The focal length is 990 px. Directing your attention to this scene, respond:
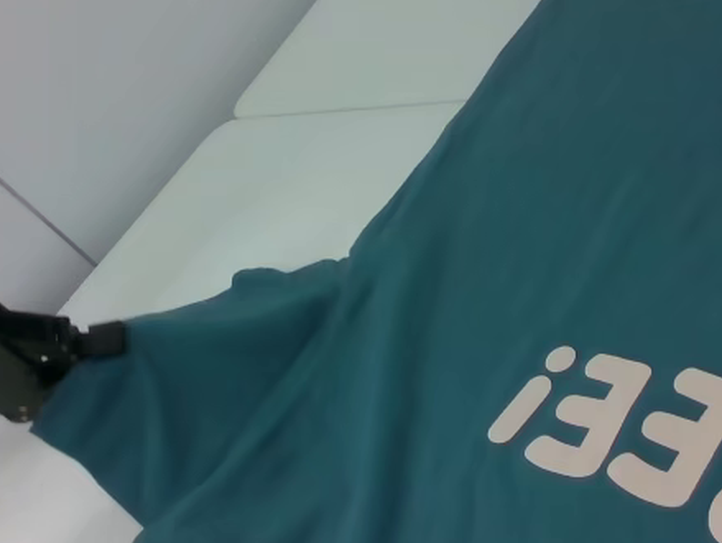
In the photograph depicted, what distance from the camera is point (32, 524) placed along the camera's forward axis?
2.025 feet

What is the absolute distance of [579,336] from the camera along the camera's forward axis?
42.4 cm

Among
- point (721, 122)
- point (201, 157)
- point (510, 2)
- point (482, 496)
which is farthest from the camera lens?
point (201, 157)

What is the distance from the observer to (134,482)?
531mm

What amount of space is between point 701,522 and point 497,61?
0.36 meters

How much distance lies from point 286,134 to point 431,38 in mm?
135

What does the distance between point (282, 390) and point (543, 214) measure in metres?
0.16

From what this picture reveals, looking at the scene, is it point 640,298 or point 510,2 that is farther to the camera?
point 510,2

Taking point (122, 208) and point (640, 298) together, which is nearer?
point (640, 298)

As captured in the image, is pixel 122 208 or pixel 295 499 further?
pixel 122 208

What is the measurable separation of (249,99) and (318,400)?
441 mm

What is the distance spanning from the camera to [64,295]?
871 millimetres

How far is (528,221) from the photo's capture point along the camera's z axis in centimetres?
49.8

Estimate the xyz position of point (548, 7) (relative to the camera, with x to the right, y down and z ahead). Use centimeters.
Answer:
(11.8, -16.6, 62.8)

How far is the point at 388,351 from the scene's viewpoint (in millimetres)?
492

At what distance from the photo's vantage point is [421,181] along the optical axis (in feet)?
1.89

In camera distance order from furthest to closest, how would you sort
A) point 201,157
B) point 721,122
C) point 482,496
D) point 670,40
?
point 201,157
point 670,40
point 721,122
point 482,496

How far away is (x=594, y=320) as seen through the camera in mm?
425

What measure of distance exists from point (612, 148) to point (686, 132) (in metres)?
0.04

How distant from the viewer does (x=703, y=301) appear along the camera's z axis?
395mm

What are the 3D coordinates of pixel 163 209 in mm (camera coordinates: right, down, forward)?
(-165, -52, 830)

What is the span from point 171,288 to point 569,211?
1.102 ft

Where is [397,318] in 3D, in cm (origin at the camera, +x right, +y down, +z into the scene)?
(1.8, 2.4, 50.5)
